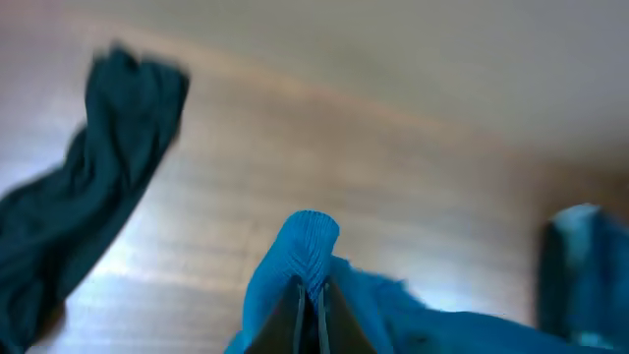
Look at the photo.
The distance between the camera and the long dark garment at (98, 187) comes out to 39.3 centimetres.
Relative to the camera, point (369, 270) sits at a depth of 50.3 centimetres.
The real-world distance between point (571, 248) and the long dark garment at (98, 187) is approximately 78.9 centimetres.
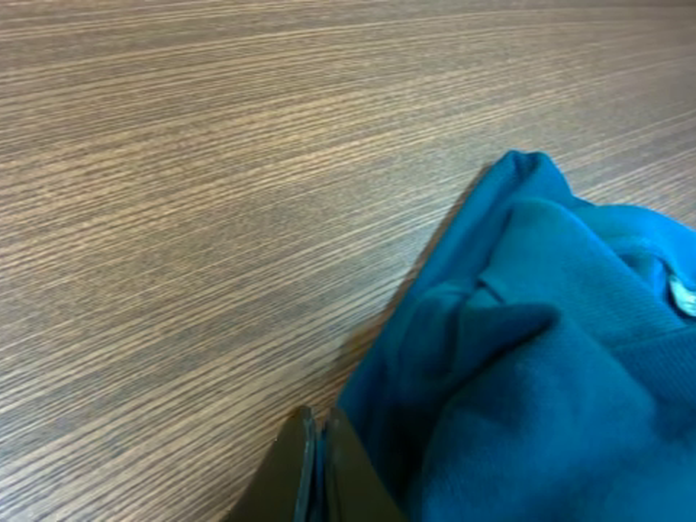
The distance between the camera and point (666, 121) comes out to 33.0 centimetres.
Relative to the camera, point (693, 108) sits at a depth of 35.1 centimetres.
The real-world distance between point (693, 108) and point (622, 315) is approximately 25.3 centimetres.
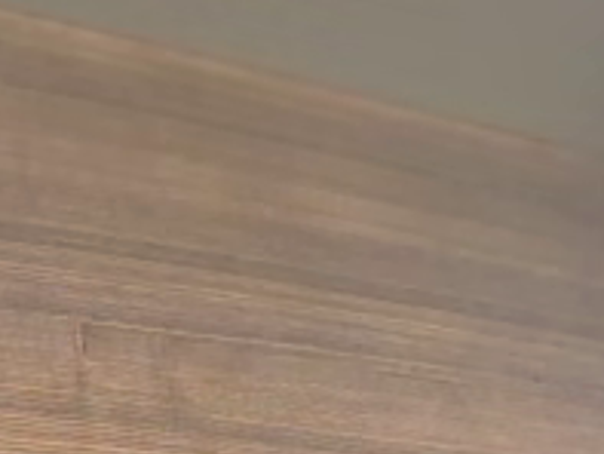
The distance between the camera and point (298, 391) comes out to 40.6 centimetres.
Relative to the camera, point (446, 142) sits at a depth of 67.7 centimetres.
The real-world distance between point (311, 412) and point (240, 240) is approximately 11.0 centimetres.
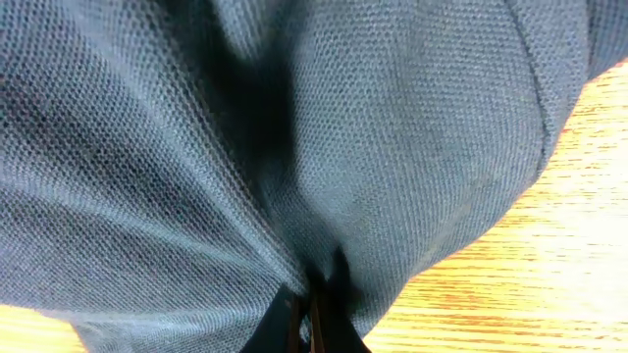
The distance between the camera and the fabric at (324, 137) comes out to 9.3 centimetres.
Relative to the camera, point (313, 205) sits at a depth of 10.2 centimetres.
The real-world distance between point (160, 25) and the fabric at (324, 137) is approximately 5.1 centimetres.
